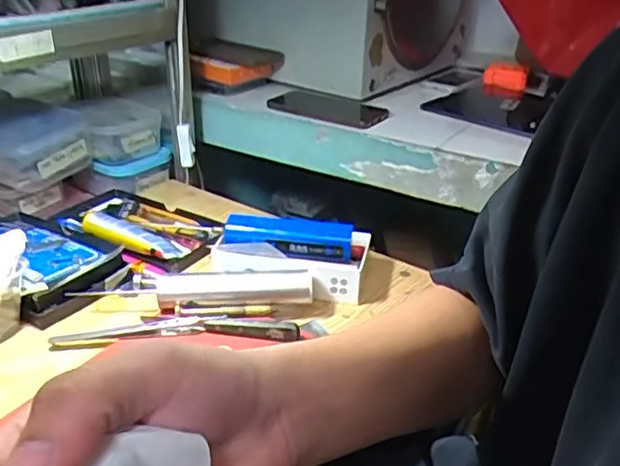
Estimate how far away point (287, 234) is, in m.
0.614
